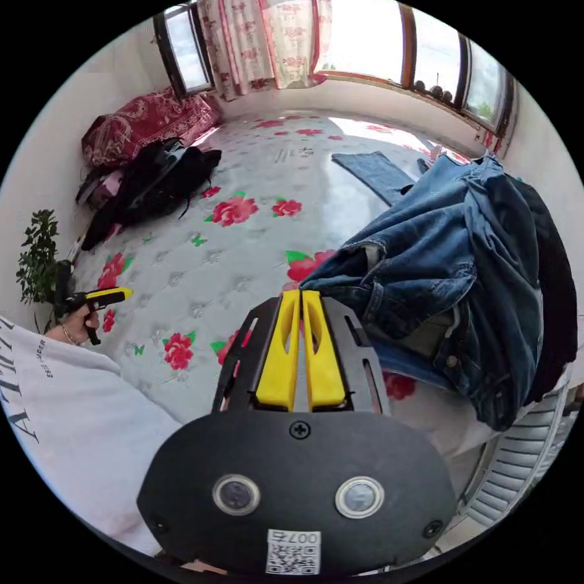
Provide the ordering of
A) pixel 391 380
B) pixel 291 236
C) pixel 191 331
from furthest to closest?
pixel 291 236, pixel 191 331, pixel 391 380

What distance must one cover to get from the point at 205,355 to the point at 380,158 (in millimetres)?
957

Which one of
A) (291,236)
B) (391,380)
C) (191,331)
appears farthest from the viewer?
(291,236)

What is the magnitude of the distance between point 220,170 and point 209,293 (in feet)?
2.009

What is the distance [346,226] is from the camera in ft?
1.359

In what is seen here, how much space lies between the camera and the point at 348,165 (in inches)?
21.50

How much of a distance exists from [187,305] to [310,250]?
310mm

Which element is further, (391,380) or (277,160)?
(277,160)

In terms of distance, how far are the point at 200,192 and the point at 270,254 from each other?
450mm

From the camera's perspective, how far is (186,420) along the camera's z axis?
9.66 inches

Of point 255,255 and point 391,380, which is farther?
point 255,255

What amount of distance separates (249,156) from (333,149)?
390mm

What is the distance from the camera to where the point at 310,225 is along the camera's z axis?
42.4 centimetres

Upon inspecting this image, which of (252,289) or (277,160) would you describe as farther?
(277,160)

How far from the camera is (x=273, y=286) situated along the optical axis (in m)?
0.356

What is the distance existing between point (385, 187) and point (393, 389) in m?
0.593

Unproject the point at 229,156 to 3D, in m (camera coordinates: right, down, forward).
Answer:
(-0.309, -0.677, 0.682)

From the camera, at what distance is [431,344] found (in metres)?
0.273

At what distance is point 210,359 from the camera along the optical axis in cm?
30.2

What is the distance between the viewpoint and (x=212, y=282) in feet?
1.230

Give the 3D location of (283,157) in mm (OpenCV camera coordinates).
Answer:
(-39, -578, 616)

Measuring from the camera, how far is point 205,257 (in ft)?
1.341

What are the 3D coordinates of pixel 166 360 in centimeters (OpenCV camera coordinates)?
(-27.8, 14.7, 30.5)
